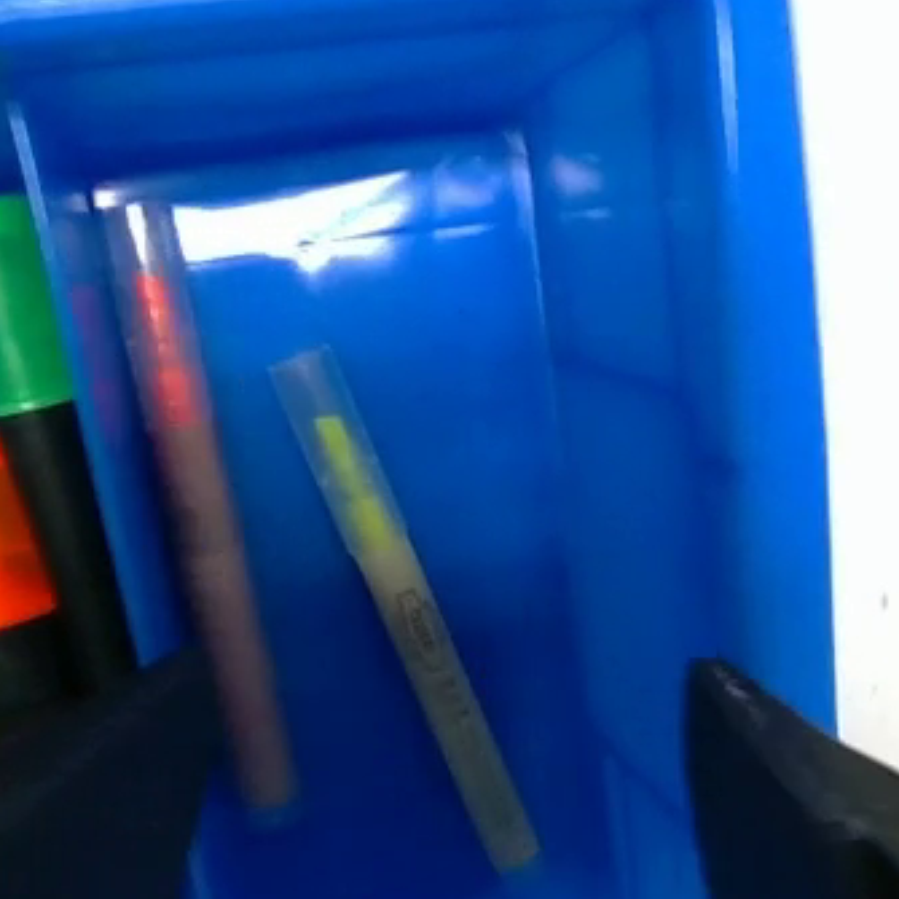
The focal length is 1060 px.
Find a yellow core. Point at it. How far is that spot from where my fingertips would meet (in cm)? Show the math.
Where the fingertips would meet: pixel (443, 679), depth ≈ 14.9 cm
Yellow core: pixel (409, 615), depth ≈ 21.2 cm
Ahead = object depth - fingertip depth = 21.2 - 14.9 = 6.3 cm
Right of the fingertips ≈ -0.9 cm
Down from the fingertips ≈ -0.6 cm
Total distance = √(ahead² + right² + down²) = √(6.3² + (-0.9)² + (-0.6)²) = 6.4 cm
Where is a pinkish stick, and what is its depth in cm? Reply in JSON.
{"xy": [191, 521], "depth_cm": 19.3}
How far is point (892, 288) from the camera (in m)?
0.225
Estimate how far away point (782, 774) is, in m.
0.100
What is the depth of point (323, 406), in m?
0.199
